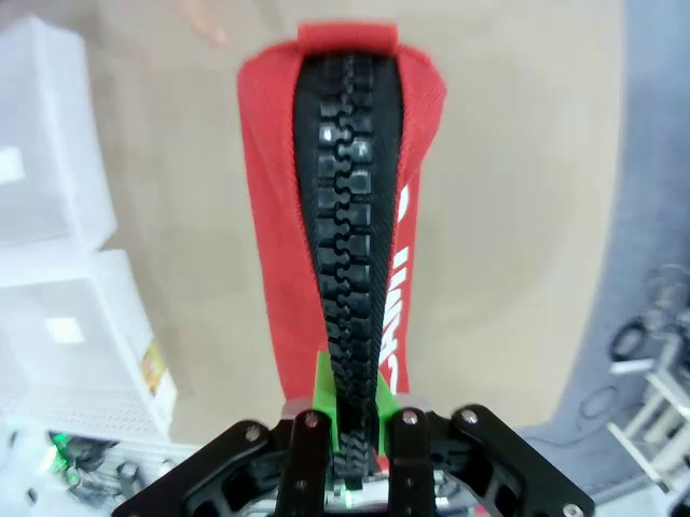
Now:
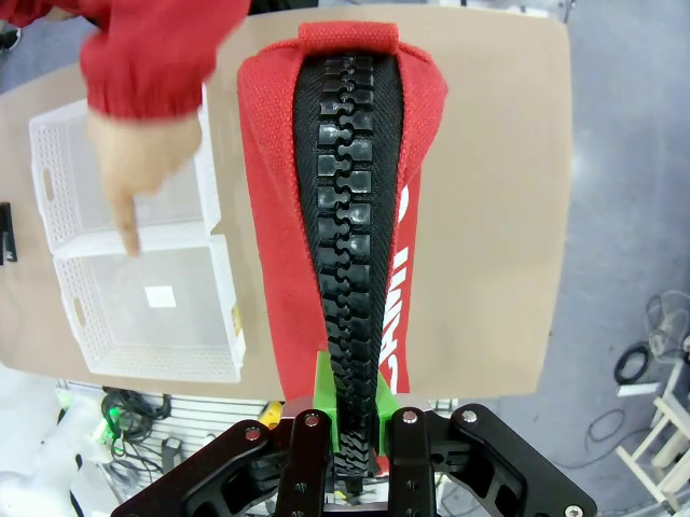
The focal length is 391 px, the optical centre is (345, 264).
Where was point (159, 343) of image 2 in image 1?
[76, 382]
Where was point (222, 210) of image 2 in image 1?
[119, 219]
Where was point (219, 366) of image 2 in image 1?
[141, 415]
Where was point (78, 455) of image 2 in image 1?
[30, 488]
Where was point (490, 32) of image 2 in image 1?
out of view
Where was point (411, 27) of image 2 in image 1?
out of view
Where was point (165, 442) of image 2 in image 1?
[121, 468]
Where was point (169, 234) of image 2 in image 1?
[50, 257]
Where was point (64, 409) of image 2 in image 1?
[15, 433]
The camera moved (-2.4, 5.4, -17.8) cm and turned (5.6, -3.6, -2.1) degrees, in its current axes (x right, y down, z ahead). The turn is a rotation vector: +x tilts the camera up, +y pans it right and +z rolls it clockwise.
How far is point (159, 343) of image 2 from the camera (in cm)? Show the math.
In image 1: (76, 382)
Lens distortion: too large to triangulate
Depth ≈ 60.5 cm
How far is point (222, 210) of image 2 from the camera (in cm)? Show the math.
In image 1: (119, 219)
Lens distortion: too large to triangulate
Depth ≈ 52.5 cm
